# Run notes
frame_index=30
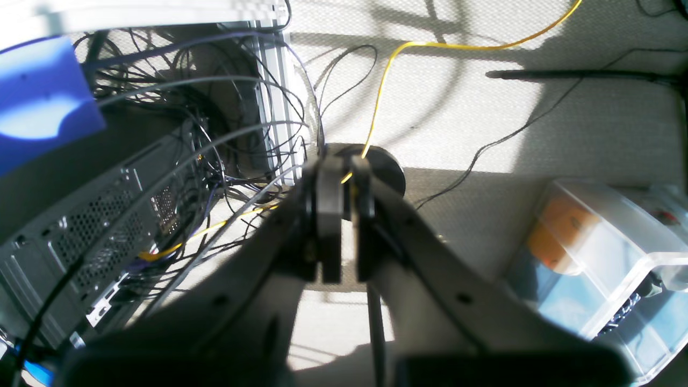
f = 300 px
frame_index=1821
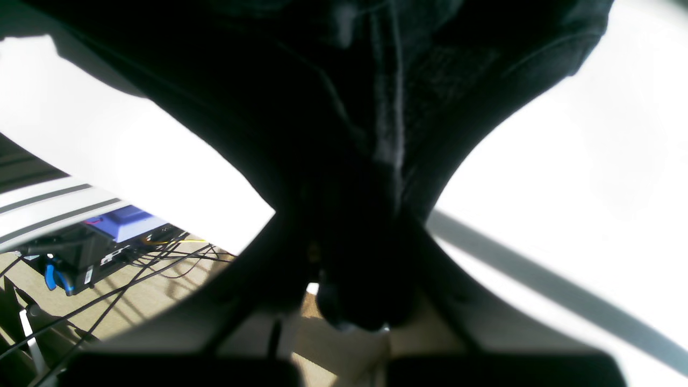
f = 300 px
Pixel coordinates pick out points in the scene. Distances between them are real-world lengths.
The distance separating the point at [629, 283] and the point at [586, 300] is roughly 3 cm.
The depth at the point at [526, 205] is 18 cm.
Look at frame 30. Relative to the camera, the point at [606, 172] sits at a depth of 74 cm.
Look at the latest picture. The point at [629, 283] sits 19 cm from the camera.
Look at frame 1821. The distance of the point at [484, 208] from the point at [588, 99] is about 8 cm.
